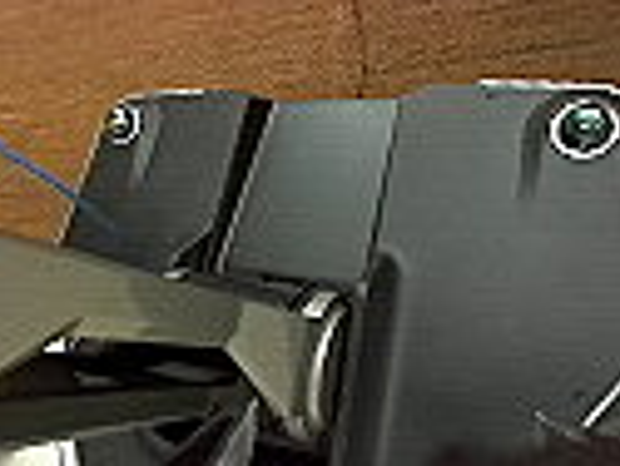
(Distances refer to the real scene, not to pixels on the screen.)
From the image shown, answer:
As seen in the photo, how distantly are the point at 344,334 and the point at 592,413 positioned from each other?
0.676 ft

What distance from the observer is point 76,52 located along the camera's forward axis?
1.047 metres

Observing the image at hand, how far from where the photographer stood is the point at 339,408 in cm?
39.8

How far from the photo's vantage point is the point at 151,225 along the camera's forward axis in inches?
21.99

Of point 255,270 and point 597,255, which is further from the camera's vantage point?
point 255,270

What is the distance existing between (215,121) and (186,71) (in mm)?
422

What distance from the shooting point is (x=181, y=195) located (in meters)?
0.556

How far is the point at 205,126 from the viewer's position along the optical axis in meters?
0.575

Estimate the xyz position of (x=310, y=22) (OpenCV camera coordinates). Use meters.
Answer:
(0.001, -0.386, 0.818)

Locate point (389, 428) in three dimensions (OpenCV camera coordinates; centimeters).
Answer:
(6.9, 17.1, 38.7)

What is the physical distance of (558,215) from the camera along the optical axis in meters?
0.398

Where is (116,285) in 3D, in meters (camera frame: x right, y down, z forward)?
(-0.083, 0.022, 0.197)

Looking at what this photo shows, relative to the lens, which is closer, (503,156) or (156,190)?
(503,156)

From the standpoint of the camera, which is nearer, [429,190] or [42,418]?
[42,418]

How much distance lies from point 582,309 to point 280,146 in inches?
14.84

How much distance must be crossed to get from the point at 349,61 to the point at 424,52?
0.134 m

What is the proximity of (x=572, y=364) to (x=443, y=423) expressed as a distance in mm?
119

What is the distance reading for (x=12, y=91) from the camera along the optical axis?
3.651ft

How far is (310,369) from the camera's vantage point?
0.347 m

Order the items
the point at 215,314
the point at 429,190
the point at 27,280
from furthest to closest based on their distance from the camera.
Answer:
the point at 429,190 → the point at 215,314 → the point at 27,280

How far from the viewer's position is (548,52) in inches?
25.35

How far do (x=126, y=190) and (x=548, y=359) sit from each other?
0.516 m

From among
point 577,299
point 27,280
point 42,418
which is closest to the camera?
point 27,280
